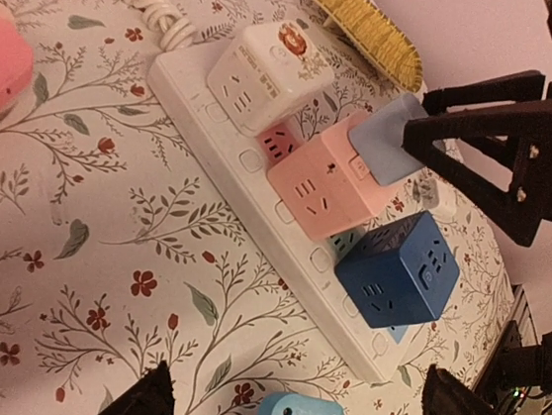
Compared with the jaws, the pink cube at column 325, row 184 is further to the right in the image.
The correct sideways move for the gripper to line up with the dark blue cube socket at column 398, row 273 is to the right.
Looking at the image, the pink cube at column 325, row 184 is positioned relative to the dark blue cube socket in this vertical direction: up.
